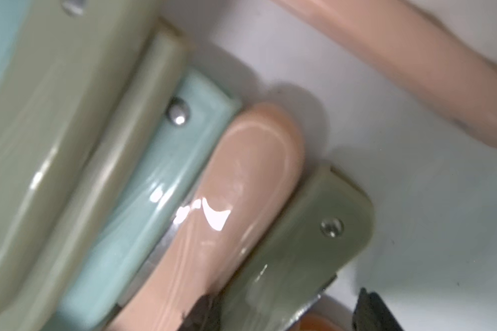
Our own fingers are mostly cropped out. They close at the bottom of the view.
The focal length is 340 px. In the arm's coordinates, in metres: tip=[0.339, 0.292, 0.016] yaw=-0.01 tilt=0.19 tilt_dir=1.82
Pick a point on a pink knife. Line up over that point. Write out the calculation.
Pink knife: at (240, 176)
Where the gripper would land: (283, 302)
Error right in the image ≈ -0.011 m
Error up in the image ≈ 0.038 m
Image right, in the arm's axes = (cos(yaw), sin(yaw)) = (cos(-0.01), sin(-0.01)) = (1.000, -0.010)
Image up, in the arm's axes = (-sin(yaw), cos(yaw)) = (0.010, 1.000)
Move = error right × image right + error up × image up = -0.011 × (1.000, -0.010) + 0.038 × (0.010, 1.000) = (-0.011, 0.038) m
Goal = tip + move = (0.339, 0.292) + (-0.011, 0.038) = (0.328, 0.330) m
Length of the move = √((-0.011)² + 0.038²) = 0.040 m
Lined up before moving (within 0.02 m)? 0.040 ≥ 0.02, so no
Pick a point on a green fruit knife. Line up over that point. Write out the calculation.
Green fruit knife: at (292, 238)
Where the gripper would land: (283, 302)
Error right in the image ≈ 0.003 m
Error up in the image ≈ 0.020 m
Image right, in the arm's axes = (cos(yaw), sin(yaw)) = (cos(-0.01), sin(-0.01)) = (1.000, -0.010)
Image up, in the arm's axes = (-sin(yaw), cos(yaw)) = (0.010, 1.000)
Move = error right × image right + error up × image up = 0.003 × (1.000, -0.010) + 0.020 × (0.010, 1.000) = (0.003, 0.020) m
Goal = tip + move = (0.339, 0.292) + (0.003, 0.020) = (0.342, 0.312) m
Length of the move = √(0.003² + 0.020²) = 0.02022 m
Lined up before moving (within 0.02 m)? 0.02022 ≥ 0.02, so no
